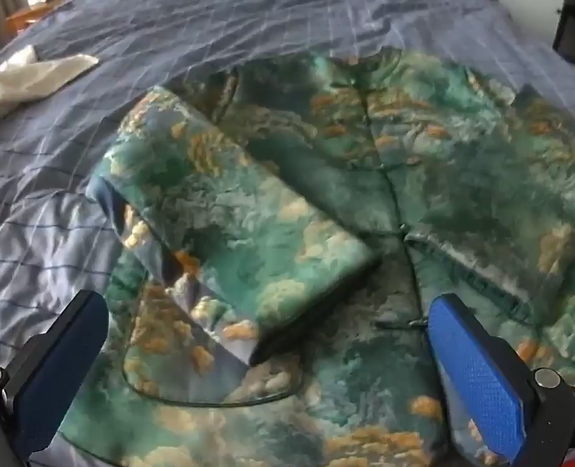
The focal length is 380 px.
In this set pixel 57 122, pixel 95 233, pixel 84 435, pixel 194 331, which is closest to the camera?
pixel 84 435

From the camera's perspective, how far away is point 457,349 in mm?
98

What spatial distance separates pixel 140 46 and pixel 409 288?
2.211 ft

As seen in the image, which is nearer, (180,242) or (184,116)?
(180,242)

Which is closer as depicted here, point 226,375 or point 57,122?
point 226,375

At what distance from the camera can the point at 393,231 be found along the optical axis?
33.9 cm

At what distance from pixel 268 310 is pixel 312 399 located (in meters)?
0.069

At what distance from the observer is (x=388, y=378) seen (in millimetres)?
252

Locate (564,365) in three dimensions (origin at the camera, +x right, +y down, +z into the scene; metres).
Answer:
(0.225, 0.115, 0.241)

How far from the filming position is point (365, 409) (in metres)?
0.239

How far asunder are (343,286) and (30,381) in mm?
242

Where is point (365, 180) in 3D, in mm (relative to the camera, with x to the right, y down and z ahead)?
(79, -52, 383)

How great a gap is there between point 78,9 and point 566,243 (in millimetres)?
1331

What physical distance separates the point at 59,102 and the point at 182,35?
0.298 m

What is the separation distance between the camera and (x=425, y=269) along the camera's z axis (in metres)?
0.312

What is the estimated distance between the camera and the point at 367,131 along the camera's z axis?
0.443 meters

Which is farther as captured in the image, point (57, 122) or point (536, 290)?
point (57, 122)

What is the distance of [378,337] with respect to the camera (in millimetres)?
275

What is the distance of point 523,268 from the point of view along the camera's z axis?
11.74 inches

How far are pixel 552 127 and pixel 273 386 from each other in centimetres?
43.8

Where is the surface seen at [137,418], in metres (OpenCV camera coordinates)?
(-0.100, 0.131, 0.231)

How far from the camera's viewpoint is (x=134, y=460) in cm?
21.3

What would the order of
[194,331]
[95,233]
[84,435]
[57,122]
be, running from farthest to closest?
[57,122]
[95,233]
[194,331]
[84,435]
